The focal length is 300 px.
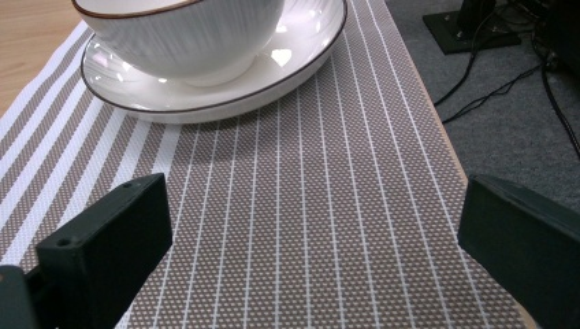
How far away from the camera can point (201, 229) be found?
145 millimetres

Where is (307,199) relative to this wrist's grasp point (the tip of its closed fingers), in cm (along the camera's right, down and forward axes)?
(0.0, 1.1, 3.5)

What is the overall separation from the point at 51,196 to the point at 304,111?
0.157 m

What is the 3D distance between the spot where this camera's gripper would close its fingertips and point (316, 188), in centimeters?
3.8

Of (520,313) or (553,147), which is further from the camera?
(553,147)

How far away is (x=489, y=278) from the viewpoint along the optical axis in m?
0.115

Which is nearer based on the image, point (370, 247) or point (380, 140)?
point (370, 247)

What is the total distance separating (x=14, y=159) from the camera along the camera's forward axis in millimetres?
196

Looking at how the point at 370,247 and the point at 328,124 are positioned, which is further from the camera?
the point at 328,124

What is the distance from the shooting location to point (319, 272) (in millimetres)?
126

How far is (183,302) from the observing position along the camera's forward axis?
12.6 centimetres

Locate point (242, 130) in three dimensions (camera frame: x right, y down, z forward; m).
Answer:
(-0.028, -0.020, 0.182)

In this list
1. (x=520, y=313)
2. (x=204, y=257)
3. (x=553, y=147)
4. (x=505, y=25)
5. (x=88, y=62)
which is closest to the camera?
(x=520, y=313)

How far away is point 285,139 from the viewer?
0.567 ft

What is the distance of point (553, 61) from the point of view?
3.527ft

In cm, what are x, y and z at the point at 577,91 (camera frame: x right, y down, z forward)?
(97.8, -24.7, 100.3)

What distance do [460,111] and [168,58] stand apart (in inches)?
43.20

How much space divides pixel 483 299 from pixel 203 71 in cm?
16.6

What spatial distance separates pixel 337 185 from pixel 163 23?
4.31 inches

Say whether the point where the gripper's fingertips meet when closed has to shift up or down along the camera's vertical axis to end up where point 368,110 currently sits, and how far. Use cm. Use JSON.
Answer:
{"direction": "up", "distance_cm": 3.9}

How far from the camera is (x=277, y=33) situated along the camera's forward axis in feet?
0.754

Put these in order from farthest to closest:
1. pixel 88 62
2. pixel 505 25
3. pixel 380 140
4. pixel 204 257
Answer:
1. pixel 505 25
2. pixel 88 62
3. pixel 380 140
4. pixel 204 257

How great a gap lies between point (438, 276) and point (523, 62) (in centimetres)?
137.1

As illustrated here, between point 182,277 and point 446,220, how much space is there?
0.395ft

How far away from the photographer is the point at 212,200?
154 mm

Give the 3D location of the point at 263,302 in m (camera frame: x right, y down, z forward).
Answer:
(-0.011, 0.057, 0.121)

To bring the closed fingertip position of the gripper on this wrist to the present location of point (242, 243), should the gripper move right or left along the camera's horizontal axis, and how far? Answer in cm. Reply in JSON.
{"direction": "left", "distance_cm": 3.0}
